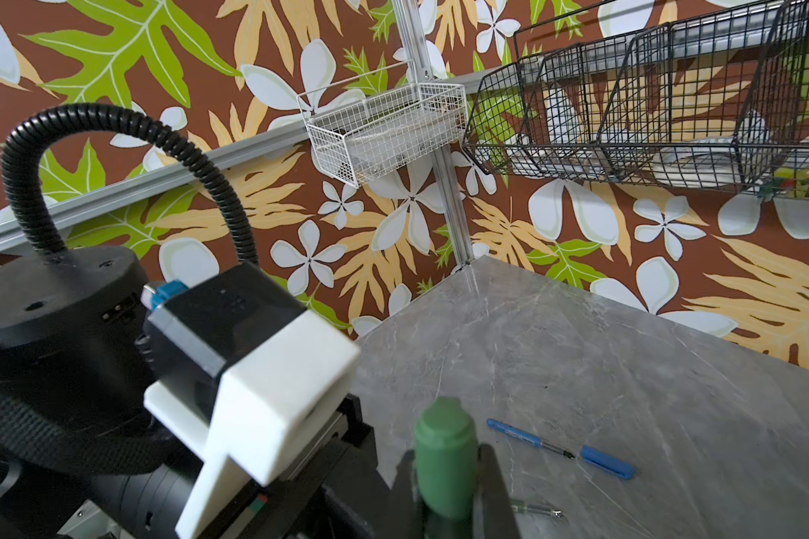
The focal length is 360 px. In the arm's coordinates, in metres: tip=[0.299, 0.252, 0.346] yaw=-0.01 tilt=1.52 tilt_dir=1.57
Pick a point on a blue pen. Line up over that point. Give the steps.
Blue pen: pixel (496, 424)
Going straight down, the gripper lands: below the picture
Gap right in the picture ≈ -0.009 m
Gap up in the picture ≈ 0.282 m
Picture right, in the arm's axes = (cos(yaw), sin(yaw)) = (cos(-0.01), sin(-0.01)) = (1.000, -0.010)
Picture up, in the arm's axes = (-sin(yaw), cos(yaw)) = (0.010, 1.000)
Move = gap right × picture right + gap up × picture up = -0.009 × (1.000, -0.010) + 0.282 × (0.010, 1.000) = (-0.006, 0.282) m
New position = tip + move = (0.299, 0.252) + (-0.006, 0.282) = (0.293, 0.534) m
Distance to move = √((-0.006)² + 0.282²) = 0.282 m
Lined up before moving (within 0.02 m)? 0.282 ≥ 0.02, so no
